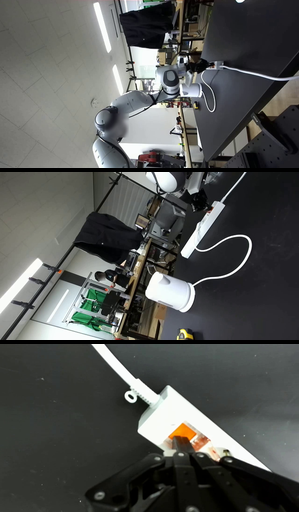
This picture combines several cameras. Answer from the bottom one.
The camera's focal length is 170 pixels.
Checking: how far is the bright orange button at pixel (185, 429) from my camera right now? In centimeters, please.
I'd estimate 16.9 centimeters.
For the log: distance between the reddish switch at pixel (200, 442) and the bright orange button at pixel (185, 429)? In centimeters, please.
Just about 2.1 centimeters.
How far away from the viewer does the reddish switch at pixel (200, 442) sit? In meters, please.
Approximately 0.172 meters.
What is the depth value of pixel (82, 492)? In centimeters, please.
27.2 centimeters, roughly.
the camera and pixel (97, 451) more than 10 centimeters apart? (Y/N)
Y
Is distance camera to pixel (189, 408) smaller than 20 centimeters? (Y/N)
Y
